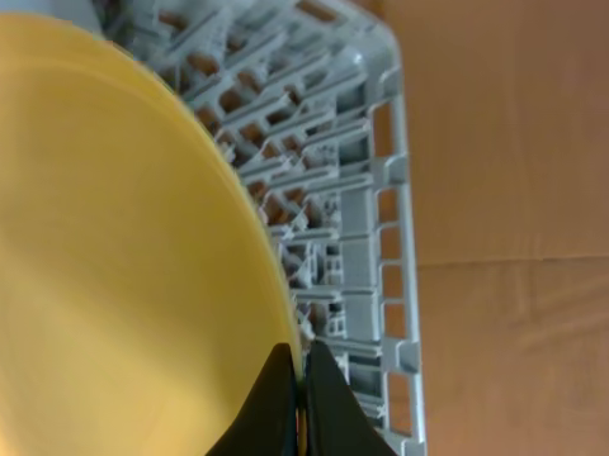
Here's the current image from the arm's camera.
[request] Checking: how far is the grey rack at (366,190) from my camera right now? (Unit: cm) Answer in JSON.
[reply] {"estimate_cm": 43.7}
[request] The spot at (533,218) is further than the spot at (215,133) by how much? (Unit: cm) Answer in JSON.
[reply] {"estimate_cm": 10.8}
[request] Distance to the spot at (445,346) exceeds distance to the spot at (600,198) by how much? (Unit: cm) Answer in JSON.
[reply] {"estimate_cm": 11.7}
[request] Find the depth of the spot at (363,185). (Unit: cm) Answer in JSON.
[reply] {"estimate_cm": 42.7}
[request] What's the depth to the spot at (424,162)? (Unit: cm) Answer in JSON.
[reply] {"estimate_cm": 56.6}
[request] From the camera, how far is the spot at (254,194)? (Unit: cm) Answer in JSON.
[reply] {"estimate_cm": 39.0}
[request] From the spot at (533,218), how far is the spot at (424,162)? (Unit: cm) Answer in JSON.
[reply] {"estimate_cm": 15.6}
